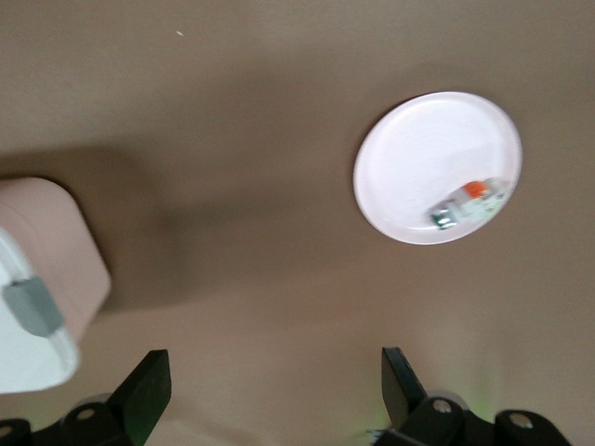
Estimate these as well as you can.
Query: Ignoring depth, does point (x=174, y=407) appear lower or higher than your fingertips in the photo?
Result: Lower.
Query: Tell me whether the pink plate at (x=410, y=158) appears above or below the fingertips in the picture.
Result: Above.
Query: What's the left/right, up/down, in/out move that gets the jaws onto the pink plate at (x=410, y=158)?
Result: Right by 14.5 cm / up by 10.7 cm / forward by 27.6 cm.
